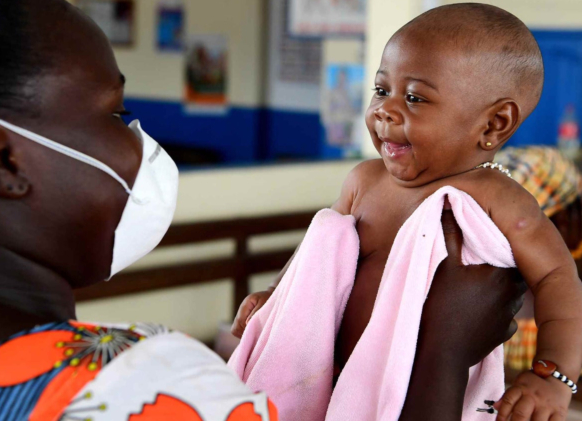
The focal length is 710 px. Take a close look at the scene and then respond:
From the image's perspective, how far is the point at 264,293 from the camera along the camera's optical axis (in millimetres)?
1082

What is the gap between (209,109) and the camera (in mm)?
7260

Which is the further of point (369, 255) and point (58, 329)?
point (369, 255)

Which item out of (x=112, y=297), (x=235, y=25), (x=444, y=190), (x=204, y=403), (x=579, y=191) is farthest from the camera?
(x=235, y=25)

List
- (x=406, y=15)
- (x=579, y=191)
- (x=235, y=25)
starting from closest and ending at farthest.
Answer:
(x=579, y=191), (x=406, y=15), (x=235, y=25)

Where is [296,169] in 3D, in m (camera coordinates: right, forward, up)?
(0.03, 3.58, 0.20)

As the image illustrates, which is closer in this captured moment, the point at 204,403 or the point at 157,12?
the point at 204,403

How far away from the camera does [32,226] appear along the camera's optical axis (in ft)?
2.23

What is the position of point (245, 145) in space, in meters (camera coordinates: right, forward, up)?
(-0.47, 7.26, 0.66)

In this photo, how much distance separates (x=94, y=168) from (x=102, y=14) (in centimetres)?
712

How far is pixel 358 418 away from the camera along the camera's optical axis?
872 mm

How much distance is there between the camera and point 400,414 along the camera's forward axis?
2.78ft

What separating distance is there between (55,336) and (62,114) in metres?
0.21

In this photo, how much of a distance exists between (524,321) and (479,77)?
4.76 ft

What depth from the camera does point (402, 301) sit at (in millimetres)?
870

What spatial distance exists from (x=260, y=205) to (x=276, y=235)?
0.60 ft

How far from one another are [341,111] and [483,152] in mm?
4214

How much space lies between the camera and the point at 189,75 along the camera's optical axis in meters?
7.21

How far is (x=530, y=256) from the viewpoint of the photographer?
0.93 m

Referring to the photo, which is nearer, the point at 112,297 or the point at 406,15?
the point at 112,297

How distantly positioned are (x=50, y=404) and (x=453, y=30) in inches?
28.1

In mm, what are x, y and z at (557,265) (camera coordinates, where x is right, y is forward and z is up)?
(350, 935, -72)

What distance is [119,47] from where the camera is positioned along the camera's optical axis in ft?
23.9
